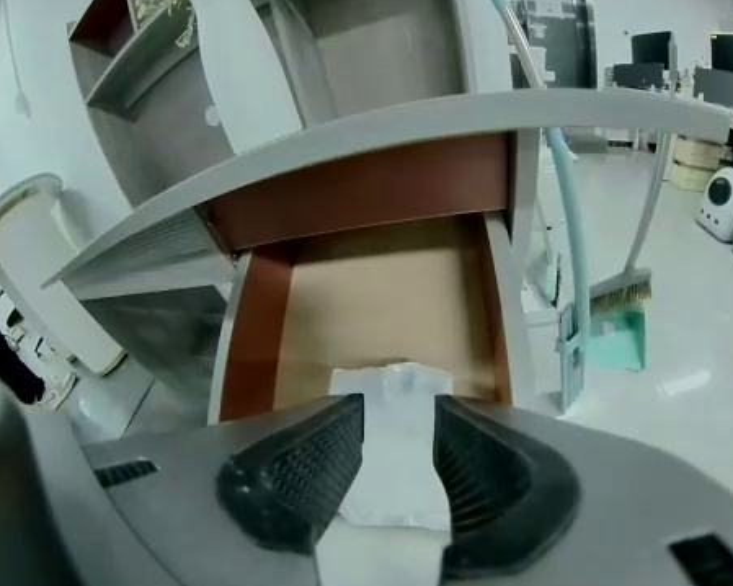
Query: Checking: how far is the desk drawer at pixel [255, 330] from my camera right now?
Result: About 18.8 centimetres.
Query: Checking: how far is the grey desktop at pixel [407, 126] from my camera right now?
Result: About 6.7 centimetres.
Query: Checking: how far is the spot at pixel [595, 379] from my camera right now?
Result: About 54.7 centimetres.
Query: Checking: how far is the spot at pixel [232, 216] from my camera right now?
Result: About 16.1 centimetres.
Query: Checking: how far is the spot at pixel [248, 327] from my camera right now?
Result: About 18.3 centimetres.
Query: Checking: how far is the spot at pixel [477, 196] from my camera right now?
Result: About 12.0 centimetres.
